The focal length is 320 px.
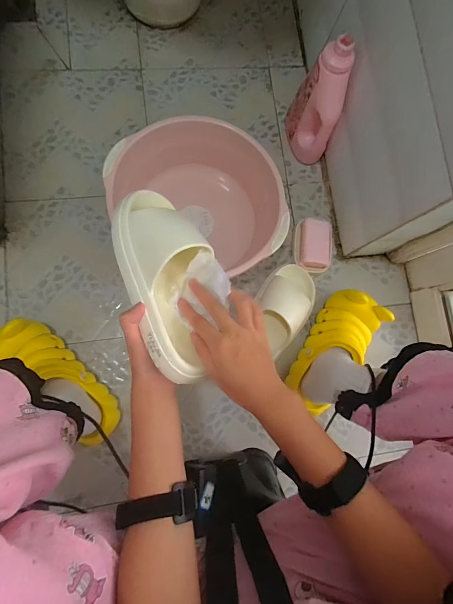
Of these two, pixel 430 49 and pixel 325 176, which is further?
pixel 325 176

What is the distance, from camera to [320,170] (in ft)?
2.36

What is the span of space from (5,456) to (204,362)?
0.21m

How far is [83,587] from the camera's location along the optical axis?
25.2 centimetres

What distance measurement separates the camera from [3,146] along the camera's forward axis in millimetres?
632

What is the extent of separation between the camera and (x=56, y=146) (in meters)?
0.65

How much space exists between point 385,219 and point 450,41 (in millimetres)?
238

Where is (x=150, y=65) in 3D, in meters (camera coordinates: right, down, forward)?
(-0.170, -0.530, 0.704)

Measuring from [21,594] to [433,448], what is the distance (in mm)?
375

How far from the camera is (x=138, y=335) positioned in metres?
0.37

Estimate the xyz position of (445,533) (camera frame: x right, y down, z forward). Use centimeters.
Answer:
(20.3, 21.4, 29.8)

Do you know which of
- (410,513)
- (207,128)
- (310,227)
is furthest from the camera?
(310,227)

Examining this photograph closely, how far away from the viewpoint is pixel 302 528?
379 mm

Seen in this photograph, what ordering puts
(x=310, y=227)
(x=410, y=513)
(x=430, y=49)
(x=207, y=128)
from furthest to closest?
1. (x=310, y=227)
2. (x=207, y=128)
3. (x=430, y=49)
4. (x=410, y=513)

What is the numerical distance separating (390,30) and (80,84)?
60.3 cm

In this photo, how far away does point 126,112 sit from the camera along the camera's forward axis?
0.69 m

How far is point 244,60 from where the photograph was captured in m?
0.74

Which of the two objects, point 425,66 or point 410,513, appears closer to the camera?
point 410,513

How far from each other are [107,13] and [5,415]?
2.799 ft

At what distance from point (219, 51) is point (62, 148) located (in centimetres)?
42.1

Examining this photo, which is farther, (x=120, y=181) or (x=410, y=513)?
(x=120, y=181)

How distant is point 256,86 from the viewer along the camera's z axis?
73.6cm

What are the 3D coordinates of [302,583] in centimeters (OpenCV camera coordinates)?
(7.4, 27.5, 31.2)
